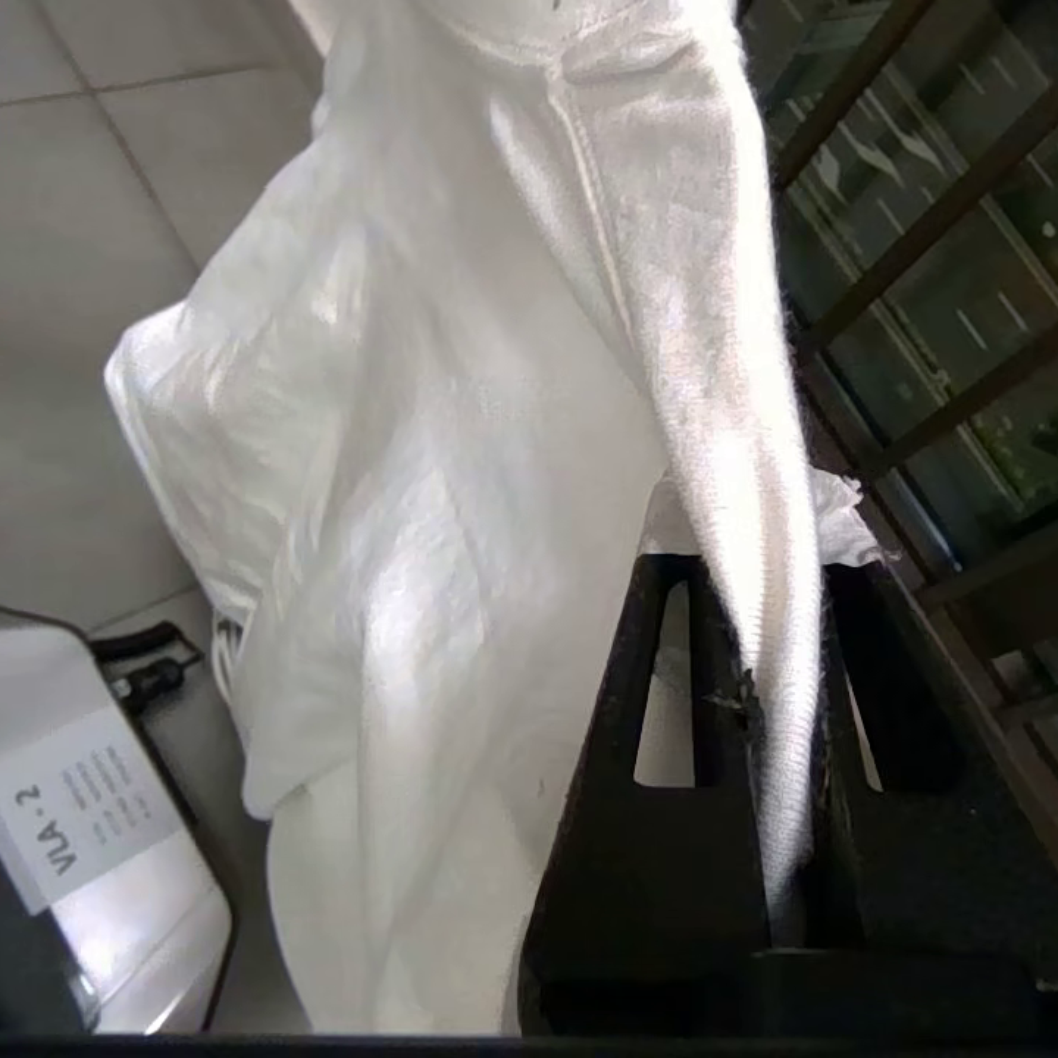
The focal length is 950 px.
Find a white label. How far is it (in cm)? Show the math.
Pixel: (74, 805)
Edges: (36, 742), (108, 870)
Size in pixels = sqrt((108 - 36)^2 + (870 - 742)^2) = 147 px
True size: about 9.1 cm
Depth = focal length * true size / size in pixels = 950 * 9.1 / 147 = 58.8 cm
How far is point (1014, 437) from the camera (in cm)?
79.2
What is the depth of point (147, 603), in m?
0.868
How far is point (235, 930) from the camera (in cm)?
62.7
